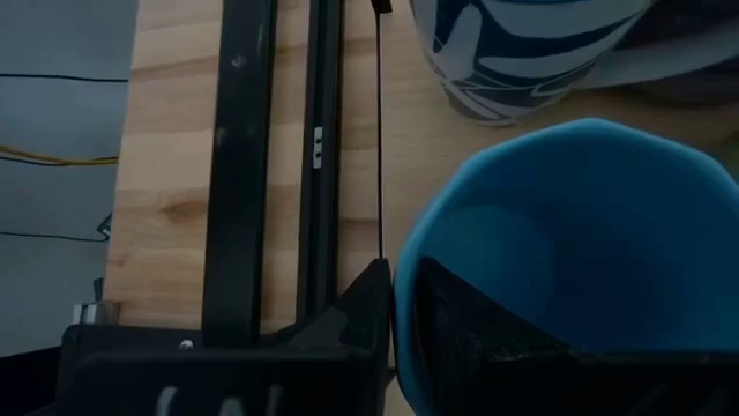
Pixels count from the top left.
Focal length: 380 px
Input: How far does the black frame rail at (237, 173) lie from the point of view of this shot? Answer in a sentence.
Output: The black frame rail at (237, 173) appears at a camera distance of 25.3 cm.
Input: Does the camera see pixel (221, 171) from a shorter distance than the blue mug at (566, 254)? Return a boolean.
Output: False
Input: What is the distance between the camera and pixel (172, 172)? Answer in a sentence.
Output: Along the camera's viewing axis, pixel (172, 172) is 28.0 cm out.
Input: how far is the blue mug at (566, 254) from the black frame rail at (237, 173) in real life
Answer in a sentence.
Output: The segment joining the black frame rail at (237, 173) and the blue mug at (566, 254) has a length of 20.4 cm.
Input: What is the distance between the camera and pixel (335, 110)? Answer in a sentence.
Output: The range from the camera to pixel (335, 110) is 24.6 cm.
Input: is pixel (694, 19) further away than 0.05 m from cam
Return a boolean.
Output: True
